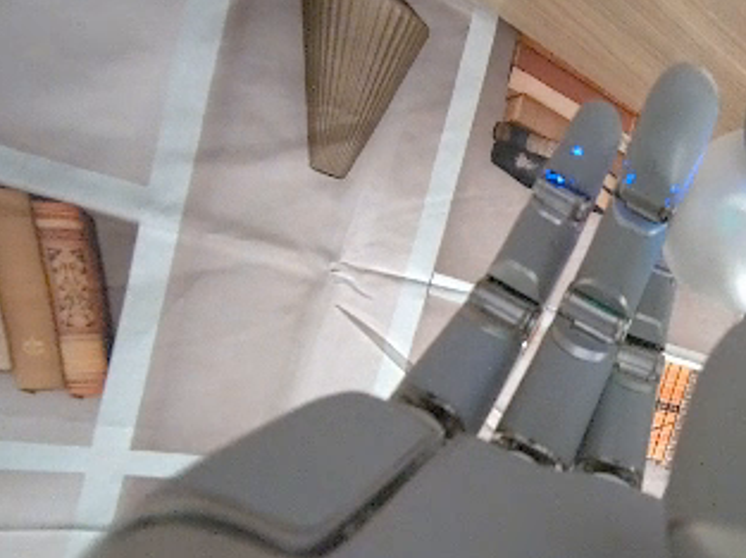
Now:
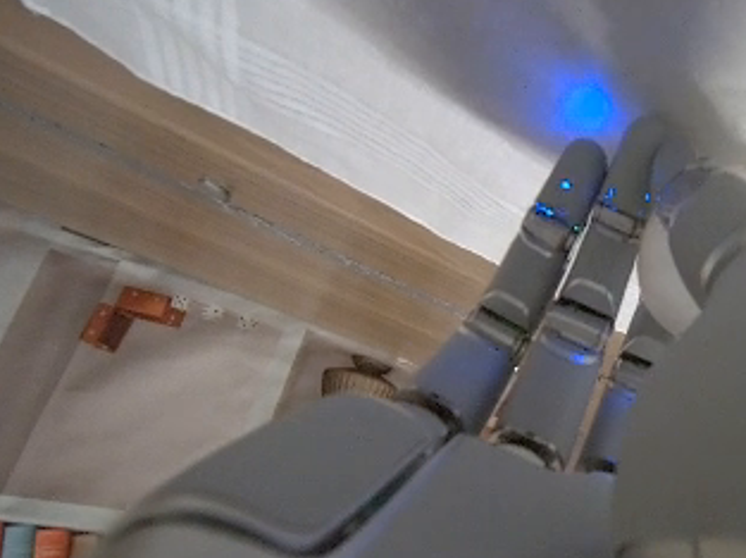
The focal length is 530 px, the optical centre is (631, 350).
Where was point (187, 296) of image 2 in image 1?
out of view
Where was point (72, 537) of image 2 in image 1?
out of view
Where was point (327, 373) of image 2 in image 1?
out of view
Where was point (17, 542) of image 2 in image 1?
out of view
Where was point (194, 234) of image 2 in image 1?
out of view
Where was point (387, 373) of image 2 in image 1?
out of view
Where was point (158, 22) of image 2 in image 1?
out of view
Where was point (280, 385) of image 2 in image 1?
out of view
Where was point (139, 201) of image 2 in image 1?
out of view
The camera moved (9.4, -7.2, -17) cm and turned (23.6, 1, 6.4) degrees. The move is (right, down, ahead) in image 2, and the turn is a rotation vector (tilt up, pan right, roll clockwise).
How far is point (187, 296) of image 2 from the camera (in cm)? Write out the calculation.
Same point in image 1: out of view, so can't triangulate
Estimated depth ≈ 49.6 cm
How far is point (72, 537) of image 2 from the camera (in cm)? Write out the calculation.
Same point in image 1: out of view, so can't triangulate
Estimated depth ≈ 44.1 cm
